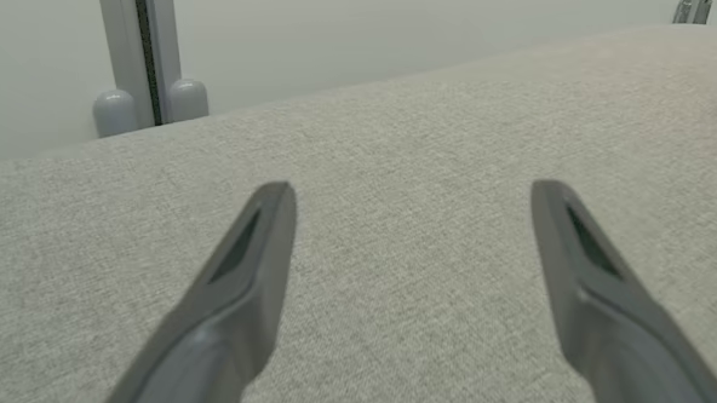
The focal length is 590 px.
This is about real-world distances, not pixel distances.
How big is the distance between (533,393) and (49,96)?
572 millimetres

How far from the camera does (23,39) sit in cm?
55.7

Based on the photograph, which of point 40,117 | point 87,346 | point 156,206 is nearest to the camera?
point 87,346

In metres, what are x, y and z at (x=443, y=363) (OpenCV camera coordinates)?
(0.026, 0.049, 0.181)

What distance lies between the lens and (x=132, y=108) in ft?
2.091

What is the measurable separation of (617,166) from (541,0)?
0.677 meters

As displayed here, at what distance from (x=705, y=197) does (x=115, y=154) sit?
0.278 m

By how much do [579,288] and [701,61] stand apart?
43.0 cm

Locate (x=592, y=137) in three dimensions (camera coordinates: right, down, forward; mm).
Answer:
(124, -34, 302)

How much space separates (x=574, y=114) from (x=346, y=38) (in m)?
0.448

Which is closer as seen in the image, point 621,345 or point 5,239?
point 621,345

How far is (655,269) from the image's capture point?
21.4 centimetres

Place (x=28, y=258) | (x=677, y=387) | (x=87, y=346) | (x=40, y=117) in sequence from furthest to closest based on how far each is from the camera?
(x=40, y=117), (x=28, y=258), (x=87, y=346), (x=677, y=387)

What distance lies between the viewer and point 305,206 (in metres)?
0.247

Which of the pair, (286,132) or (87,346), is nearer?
(87,346)

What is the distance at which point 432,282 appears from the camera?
0.684 feet

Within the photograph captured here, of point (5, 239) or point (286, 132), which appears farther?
point (286, 132)

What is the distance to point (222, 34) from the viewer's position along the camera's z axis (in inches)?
25.36

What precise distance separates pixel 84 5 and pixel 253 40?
0.171 m

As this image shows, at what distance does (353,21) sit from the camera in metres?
0.716

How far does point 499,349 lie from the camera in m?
0.184

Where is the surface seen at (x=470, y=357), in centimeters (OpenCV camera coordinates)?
(3.4, 4.7, 18.2)

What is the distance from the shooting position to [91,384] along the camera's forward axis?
176 millimetres
